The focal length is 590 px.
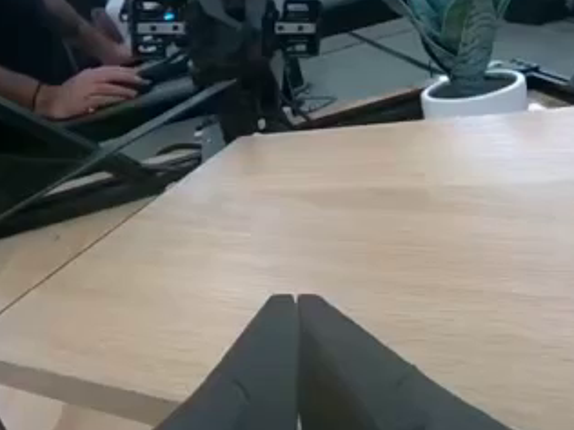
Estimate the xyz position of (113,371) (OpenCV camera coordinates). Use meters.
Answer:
(-0.048, 0.043, 0.158)

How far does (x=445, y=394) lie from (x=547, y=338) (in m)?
0.070

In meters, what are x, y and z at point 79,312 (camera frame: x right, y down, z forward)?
(-0.070, 0.033, 0.192)

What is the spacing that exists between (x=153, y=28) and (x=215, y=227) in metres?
0.394

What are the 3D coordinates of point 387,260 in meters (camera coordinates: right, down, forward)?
(0.029, 0.013, 0.173)

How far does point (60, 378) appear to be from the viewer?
6.45 inches

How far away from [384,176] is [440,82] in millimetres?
402

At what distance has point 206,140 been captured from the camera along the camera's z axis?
2.600 ft

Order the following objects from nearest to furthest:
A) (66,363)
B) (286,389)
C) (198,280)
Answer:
(286,389) < (66,363) < (198,280)

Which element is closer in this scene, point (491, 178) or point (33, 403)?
point (491, 178)

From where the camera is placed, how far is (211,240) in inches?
8.72

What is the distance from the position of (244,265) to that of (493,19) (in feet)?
1.419

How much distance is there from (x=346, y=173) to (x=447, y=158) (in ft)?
0.131

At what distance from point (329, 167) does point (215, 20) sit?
31.2 cm

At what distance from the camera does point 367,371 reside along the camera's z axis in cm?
7.5

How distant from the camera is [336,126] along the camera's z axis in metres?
0.795

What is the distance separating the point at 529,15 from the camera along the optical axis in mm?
5011

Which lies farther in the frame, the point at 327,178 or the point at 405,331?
the point at 327,178

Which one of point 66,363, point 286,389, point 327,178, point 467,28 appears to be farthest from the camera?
point 467,28

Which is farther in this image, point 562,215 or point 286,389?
point 562,215

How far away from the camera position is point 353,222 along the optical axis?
20.2cm

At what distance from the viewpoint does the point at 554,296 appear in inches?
5.54

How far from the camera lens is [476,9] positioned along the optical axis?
0.520 metres
